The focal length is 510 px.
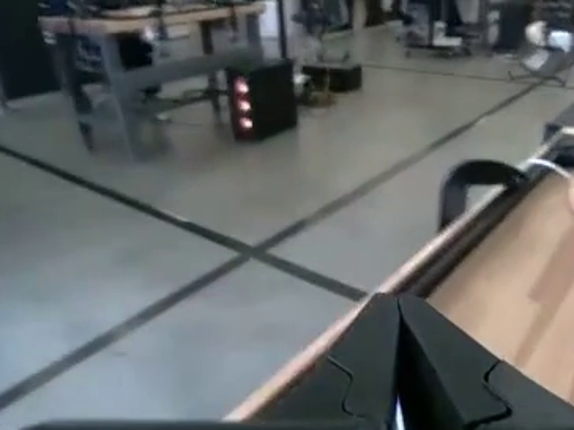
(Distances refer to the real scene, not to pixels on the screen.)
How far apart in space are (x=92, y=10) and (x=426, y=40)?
12.432 feet

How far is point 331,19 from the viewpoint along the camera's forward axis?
520.9 centimetres

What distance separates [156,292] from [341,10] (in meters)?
4.053

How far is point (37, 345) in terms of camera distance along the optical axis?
6.306ft

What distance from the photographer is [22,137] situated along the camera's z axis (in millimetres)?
4481

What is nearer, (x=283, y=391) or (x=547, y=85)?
(x=283, y=391)

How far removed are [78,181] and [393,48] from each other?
4242mm

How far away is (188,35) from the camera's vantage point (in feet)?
15.629

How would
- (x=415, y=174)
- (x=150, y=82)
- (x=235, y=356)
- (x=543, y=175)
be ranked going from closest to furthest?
(x=543, y=175)
(x=235, y=356)
(x=415, y=174)
(x=150, y=82)

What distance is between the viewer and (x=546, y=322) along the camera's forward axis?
37.9cm

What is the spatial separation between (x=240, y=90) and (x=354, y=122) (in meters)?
0.934

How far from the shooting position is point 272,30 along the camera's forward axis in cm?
493.5

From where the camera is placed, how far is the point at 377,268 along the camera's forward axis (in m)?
2.152

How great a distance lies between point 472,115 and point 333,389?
14.260 ft

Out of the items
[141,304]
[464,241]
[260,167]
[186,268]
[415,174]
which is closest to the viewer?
[464,241]

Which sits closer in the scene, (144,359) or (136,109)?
(144,359)

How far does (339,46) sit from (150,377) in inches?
196.54

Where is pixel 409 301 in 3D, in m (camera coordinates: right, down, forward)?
(0.025, 0.017, 0.100)

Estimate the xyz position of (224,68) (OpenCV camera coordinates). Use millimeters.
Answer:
(-468, -1139, 4123)

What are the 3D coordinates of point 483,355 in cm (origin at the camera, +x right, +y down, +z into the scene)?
(2.9, 2.1, 7.2)

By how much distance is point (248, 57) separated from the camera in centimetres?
436.2

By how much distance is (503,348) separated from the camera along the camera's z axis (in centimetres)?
35.9

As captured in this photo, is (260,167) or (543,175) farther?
(260,167)
